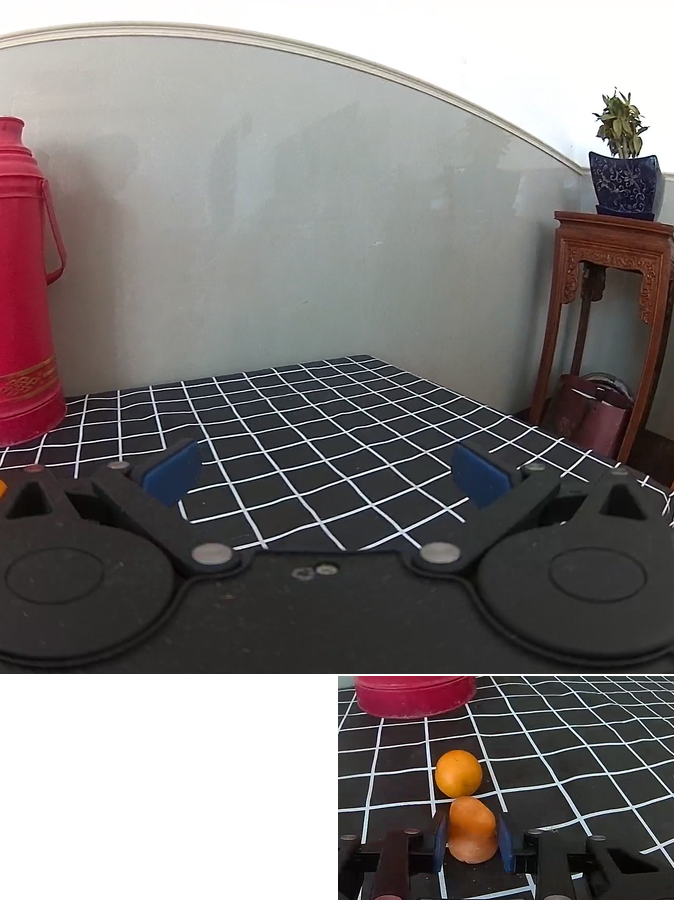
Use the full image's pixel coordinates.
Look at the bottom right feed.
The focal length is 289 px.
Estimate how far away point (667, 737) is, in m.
0.26
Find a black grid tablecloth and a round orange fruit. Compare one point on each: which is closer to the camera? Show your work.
Black grid tablecloth: pixel (608, 753), depth ≈ 23.5 cm
Round orange fruit: pixel (457, 773), depth ≈ 18.0 cm
Depths: 18.0 < 23.5
Closer: round orange fruit
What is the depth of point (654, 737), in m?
0.26
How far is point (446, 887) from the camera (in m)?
0.14
